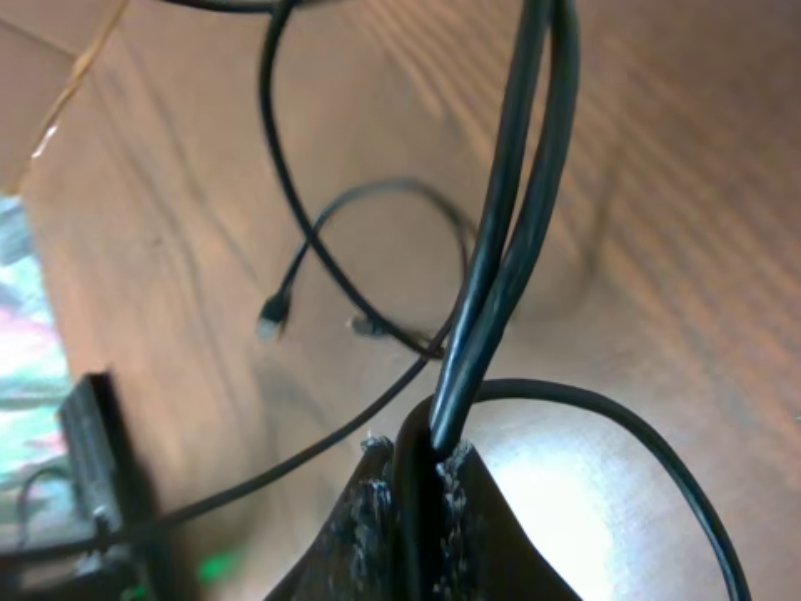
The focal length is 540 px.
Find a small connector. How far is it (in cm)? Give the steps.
Location: (277, 303)
Edges: (267, 337), (280, 291)
Size in the image = √((280 - 267)² + (337 - 291)²) = 48 px
True size ≈ 3.6 cm
Depth = focal length · true size / size in the image = 540 · 3.6 / 48 = 40.5 cm
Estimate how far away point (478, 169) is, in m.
0.326
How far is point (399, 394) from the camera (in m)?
0.333
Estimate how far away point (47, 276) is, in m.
0.620
